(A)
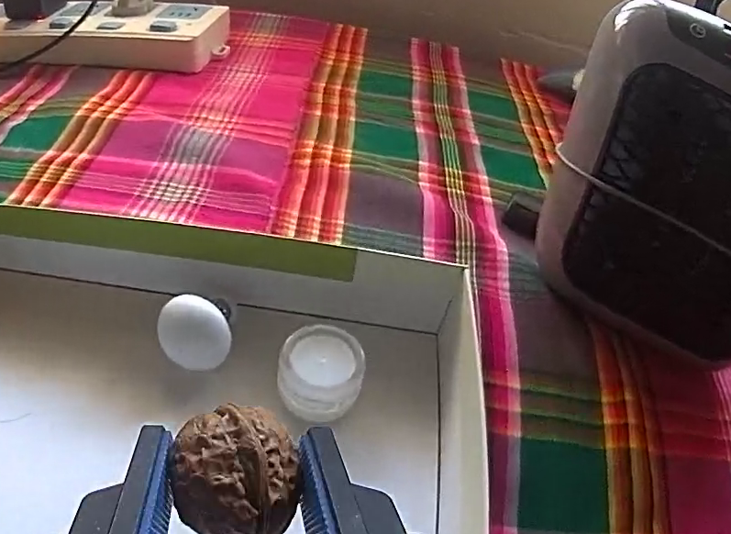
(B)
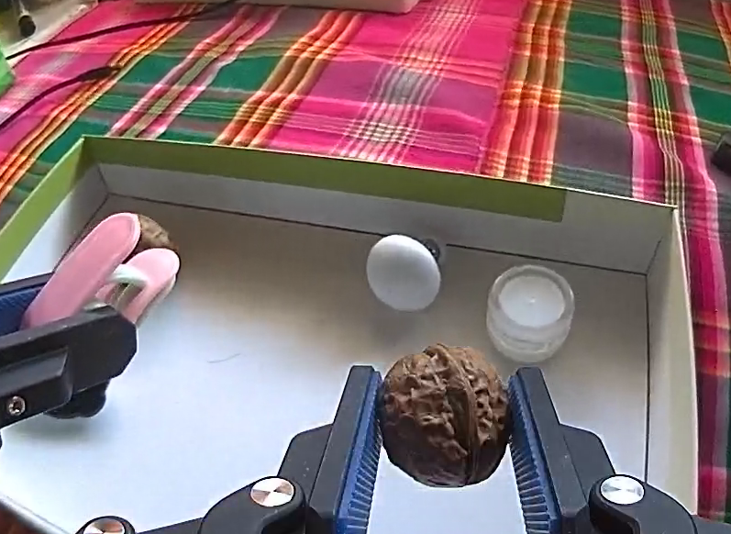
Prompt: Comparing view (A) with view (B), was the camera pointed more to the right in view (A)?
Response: yes

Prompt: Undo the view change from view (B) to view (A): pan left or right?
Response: left

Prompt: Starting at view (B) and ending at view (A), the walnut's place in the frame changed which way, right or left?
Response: left

